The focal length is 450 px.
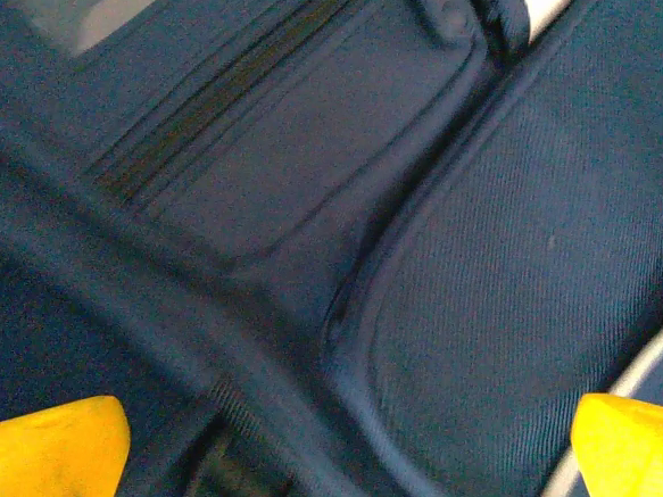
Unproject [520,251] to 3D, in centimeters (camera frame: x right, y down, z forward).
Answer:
(5.9, 0.1, 13.8)

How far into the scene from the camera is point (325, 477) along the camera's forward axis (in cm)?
12.6

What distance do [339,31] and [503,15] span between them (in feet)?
0.183

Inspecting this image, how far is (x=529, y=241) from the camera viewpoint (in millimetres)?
140

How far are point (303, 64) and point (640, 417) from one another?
0.108m

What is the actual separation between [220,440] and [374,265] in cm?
6.5

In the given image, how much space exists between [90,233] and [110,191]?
1.0 cm

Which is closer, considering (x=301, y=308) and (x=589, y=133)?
(x=301, y=308)

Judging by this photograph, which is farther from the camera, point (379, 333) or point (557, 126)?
point (557, 126)

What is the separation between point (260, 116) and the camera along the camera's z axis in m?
0.113

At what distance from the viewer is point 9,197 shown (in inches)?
3.69

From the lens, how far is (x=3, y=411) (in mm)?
104

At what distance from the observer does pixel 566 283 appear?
14.6 centimetres

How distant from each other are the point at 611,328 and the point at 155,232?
5.88 inches

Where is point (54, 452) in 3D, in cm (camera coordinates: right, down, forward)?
(-4.6, 3.4, 7.4)

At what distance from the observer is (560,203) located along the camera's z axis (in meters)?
0.144

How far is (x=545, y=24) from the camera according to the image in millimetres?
153

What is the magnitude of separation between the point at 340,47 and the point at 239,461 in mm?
120

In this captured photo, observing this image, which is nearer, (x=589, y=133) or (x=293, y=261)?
(x=293, y=261)

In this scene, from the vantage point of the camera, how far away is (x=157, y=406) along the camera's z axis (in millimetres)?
117

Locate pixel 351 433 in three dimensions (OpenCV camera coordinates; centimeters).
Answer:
(0.6, 5.2, 12.3)
